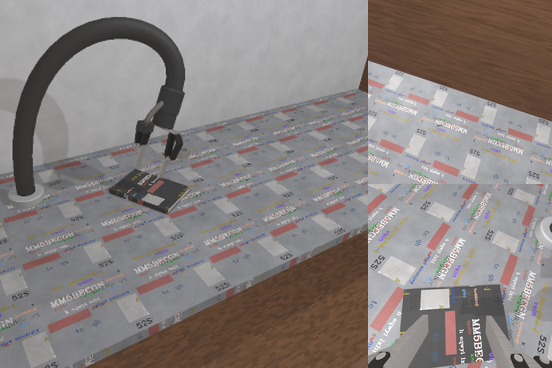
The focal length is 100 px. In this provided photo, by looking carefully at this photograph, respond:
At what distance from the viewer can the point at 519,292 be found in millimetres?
199

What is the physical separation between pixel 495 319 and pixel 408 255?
221 mm

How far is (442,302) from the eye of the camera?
0.173 metres

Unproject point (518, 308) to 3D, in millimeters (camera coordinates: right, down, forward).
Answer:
(122, 67, 188)

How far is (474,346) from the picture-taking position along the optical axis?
6.00 inches

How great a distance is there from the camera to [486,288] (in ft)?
0.605

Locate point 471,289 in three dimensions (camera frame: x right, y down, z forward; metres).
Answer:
(0.023, 0.028, 0.182)

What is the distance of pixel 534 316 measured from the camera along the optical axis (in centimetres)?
18.5

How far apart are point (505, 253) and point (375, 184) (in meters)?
0.384

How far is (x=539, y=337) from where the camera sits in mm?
173

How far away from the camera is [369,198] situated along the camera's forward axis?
0.258 m

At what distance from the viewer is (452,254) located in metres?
0.220

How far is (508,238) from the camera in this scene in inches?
9.51

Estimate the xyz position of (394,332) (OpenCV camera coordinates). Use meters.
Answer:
(-0.115, 0.099, 0.167)

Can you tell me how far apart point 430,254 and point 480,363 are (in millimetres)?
232
